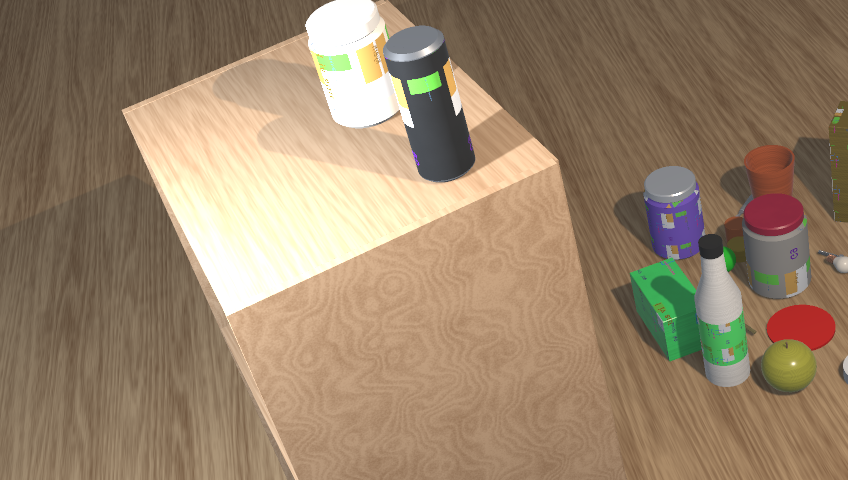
What's the distance to the jar at pixel (776, 246) from the camera position in feet? Number only.

5.9

depth from camera for the can at pixel (429, 103)
Use feet. Number only.

3.6

Tell me the distance between the camera and the bulb at pixel (839, 263). Use feet. Number only.

6.2

Which one is more distant from the lens: point (717, 346) or point (567, 388)?

point (717, 346)

Please verify whether the lens is less than 3 ft from point (654, 257). (yes/no)

No.

Give the range difference of point (86, 21) relative to point (541, 422). Use feet. Number only.

6.2

What's the distance from my viewpoint to point (435, 442) in feet? Number only.

4.1

How long would a straight line from the jar at pixel (776, 246) to the bulb at pixel (839, 263) be in feet? Number only.

0.4

